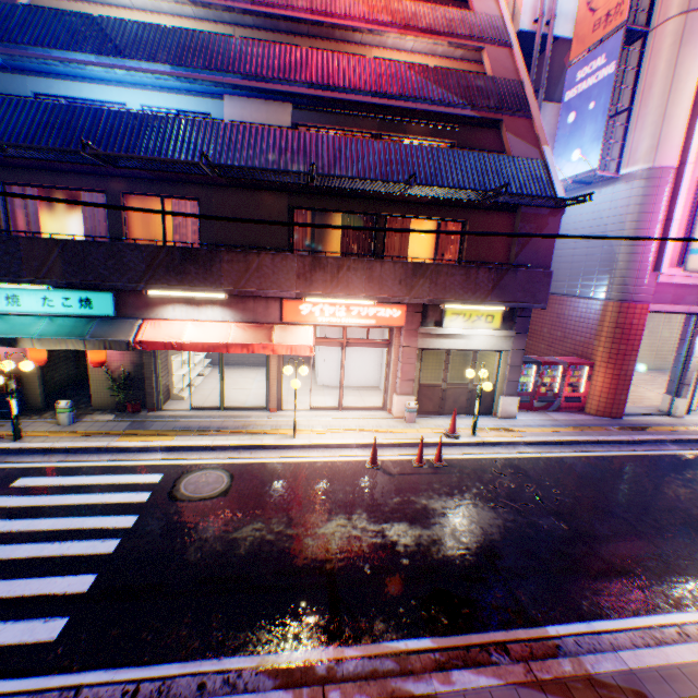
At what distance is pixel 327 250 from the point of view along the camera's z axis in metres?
11.8

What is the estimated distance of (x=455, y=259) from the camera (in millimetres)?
12211

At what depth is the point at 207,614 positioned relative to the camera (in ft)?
17.5

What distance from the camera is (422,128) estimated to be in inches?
491

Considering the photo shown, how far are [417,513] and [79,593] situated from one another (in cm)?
627

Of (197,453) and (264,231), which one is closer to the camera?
(197,453)

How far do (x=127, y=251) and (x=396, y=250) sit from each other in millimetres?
7984

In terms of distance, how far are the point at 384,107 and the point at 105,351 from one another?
11.8 metres

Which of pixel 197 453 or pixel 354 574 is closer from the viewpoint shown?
pixel 354 574

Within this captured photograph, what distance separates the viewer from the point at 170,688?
4363mm

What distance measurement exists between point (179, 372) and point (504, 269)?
1177 centimetres

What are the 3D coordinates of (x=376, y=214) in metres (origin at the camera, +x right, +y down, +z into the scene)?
(0.90, -4.37, 11.32)

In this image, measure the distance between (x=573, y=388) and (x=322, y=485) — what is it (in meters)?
11.1

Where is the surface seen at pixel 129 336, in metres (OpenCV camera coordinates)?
(-6.41, -0.37, 10.17)

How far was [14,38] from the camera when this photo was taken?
974cm

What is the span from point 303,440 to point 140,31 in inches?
526

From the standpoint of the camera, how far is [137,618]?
5.20 meters

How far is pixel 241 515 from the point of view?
748 cm

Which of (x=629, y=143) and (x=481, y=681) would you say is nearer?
(x=481, y=681)

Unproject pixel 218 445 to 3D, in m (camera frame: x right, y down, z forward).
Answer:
(-3.72, 2.75, 9.96)

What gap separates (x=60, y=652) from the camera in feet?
15.4

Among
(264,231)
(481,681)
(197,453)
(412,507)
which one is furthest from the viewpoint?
(264,231)

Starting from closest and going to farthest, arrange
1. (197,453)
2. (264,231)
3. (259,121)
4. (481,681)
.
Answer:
1. (481,681)
2. (197,453)
3. (264,231)
4. (259,121)
